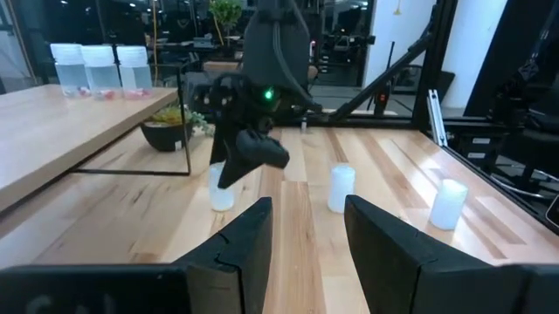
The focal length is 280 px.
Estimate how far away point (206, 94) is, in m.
0.305
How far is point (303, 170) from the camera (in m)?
0.522
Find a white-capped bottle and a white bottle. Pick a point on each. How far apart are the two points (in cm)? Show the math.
White-capped bottle: at (134, 71), depth: about 36.4 cm
White bottle: at (101, 70), depth: about 35.6 cm
Difference in the image plane: about 3.8 cm
Depth difference = 36.4 - 35.6 = 0.8 cm
Straight-line distance = sqrt(difference in the image plane^2 + depth difference^2) = sqrt(3.8^2 + 0.8^2) = 3.9 cm
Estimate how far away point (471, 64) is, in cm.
347.6
